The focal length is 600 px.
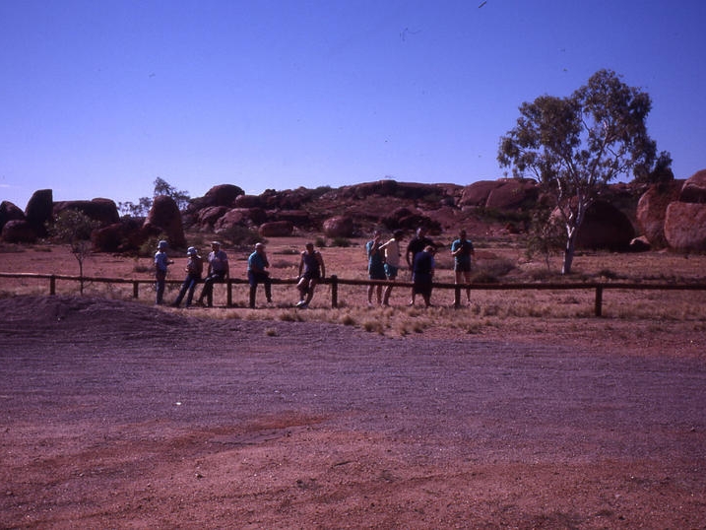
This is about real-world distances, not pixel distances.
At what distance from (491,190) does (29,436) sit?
6787 cm

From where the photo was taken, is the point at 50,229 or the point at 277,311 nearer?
the point at 277,311

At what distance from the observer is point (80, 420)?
5563 mm

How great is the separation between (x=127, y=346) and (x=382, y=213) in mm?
67368

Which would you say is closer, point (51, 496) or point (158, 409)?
point (51, 496)

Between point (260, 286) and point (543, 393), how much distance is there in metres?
14.6

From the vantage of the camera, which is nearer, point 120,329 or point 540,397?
point 540,397

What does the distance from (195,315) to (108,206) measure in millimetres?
40251

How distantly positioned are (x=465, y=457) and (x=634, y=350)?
5.88 m

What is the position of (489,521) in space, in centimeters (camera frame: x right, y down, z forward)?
(85, 160, 377)

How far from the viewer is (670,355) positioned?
9.01 meters

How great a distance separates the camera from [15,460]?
4.55 metres

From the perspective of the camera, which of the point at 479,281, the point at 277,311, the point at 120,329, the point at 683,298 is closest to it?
the point at 120,329

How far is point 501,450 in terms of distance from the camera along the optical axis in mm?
4857

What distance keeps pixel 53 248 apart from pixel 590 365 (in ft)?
138

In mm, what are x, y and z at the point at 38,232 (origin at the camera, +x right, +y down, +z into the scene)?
(-25546, -2600, 48585)

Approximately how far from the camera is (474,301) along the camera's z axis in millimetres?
16062

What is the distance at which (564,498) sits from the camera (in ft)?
13.2

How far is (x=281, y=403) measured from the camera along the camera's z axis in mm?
6221

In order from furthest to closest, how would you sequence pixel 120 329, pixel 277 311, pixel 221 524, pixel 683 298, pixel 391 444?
pixel 683 298 > pixel 277 311 > pixel 120 329 > pixel 391 444 > pixel 221 524

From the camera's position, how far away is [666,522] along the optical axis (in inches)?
148

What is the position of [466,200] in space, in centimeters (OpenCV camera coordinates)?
(1352, -770, 7207)

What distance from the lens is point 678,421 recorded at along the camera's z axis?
565 cm
